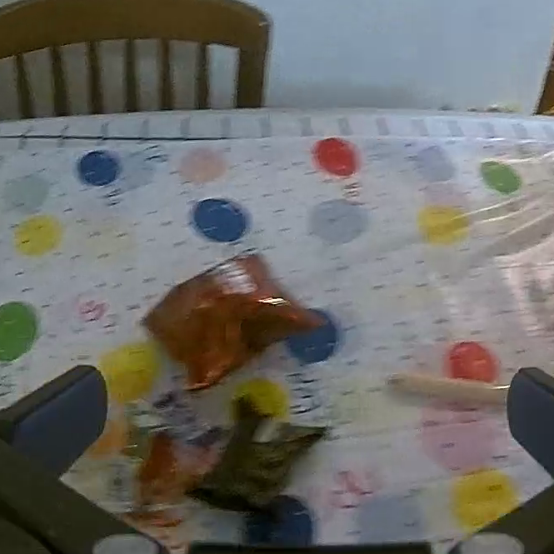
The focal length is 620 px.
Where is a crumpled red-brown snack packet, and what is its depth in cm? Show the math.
Position in the image: (227, 316)
Edge pixels: (164, 353), (280, 286)
Span in the image = sqrt((280 - 164)^2 + (353 - 286)^2) = 134 px
True span ≈ 8.0 cm
Depth = focal length * true span / span in the image = 620 * 8.0 / 134 = 37.0 cm
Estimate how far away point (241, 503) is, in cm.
29.0
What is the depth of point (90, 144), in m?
0.536
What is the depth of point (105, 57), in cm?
84.6
